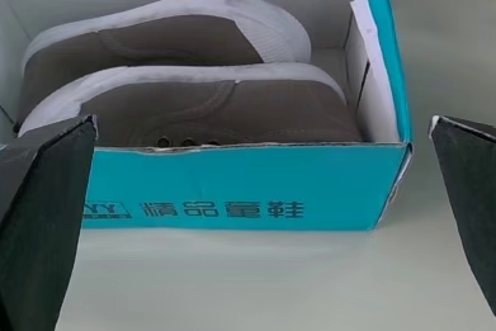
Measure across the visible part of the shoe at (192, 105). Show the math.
Actual span ≈ 14.5 cm
Endpoints: (34, 109), (345, 103)
Span in pixels = √((345 − 34)² + (109 − 103)²) = 311 px
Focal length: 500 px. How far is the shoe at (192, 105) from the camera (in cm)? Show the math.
Depth = focal length × actual span / span in pixels = 500 × 14.5 / 311 = 23.3 cm
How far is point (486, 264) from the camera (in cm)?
8.3
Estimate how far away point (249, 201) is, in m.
0.219
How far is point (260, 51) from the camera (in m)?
0.240
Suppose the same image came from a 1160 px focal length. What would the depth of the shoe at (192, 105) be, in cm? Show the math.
Depth = focal length × actual span / span in pixels = 1160 × 14.5 / 311 = 54.1 cm
